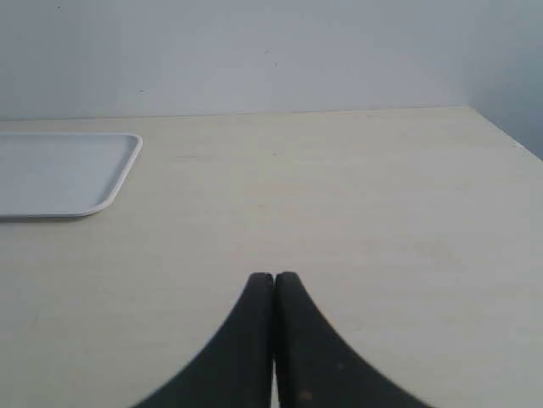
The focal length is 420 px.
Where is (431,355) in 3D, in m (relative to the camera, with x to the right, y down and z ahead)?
(0.118, 0.124, 0.310)

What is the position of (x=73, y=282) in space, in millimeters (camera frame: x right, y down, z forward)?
(-171, 83, 366)

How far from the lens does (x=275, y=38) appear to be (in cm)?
63.0

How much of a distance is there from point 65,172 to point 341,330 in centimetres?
37.8

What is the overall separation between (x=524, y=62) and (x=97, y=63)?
0.673 m

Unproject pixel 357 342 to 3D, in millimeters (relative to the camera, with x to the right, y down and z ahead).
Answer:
(66, 118, 319)

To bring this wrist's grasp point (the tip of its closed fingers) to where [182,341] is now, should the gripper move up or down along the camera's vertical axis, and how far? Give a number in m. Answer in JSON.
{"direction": "down", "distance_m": 0.084}

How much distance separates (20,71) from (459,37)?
2.182ft

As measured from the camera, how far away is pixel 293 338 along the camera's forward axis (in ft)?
0.270

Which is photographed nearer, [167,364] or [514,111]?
[167,364]

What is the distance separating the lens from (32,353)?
30.8 centimetres

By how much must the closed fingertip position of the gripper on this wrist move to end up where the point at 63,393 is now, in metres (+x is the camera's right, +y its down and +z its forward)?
(-0.141, 0.105, 0.164)

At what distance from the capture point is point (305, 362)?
74 mm

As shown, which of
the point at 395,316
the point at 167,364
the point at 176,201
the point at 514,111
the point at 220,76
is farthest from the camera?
the point at 514,111

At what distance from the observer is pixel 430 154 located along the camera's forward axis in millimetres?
574

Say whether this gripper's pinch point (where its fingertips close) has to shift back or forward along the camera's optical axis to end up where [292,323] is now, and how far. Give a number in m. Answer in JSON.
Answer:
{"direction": "back", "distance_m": 0.032}

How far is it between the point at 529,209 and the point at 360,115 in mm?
298

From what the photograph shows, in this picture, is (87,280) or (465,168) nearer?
(87,280)

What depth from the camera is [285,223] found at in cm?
44.3

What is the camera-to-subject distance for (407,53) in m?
0.659

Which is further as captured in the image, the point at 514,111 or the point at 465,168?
the point at 514,111

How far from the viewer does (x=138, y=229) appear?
1.410 ft

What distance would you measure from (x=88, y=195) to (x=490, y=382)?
1.379ft

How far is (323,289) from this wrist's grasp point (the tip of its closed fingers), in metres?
0.254

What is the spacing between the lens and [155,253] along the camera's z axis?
0.399 metres

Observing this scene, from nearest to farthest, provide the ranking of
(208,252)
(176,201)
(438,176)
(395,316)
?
1. (395,316)
2. (208,252)
3. (176,201)
4. (438,176)
